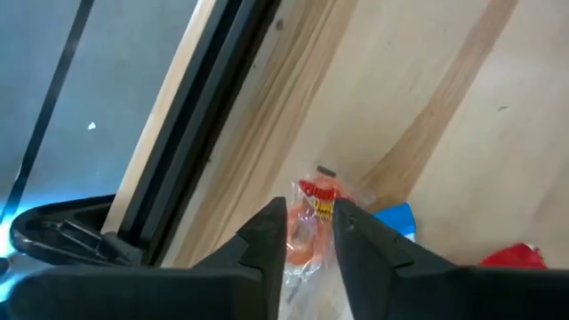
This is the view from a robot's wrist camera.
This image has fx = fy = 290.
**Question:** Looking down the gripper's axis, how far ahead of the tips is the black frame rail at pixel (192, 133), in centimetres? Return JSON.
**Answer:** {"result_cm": 3.8}

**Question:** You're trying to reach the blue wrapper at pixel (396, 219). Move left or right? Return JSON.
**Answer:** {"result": "right"}

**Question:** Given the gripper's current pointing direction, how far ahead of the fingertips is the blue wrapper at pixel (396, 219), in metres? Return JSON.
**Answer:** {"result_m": 0.010}

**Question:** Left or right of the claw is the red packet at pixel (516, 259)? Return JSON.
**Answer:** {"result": "right"}

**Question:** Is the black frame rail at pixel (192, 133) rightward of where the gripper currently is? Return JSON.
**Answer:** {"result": false}

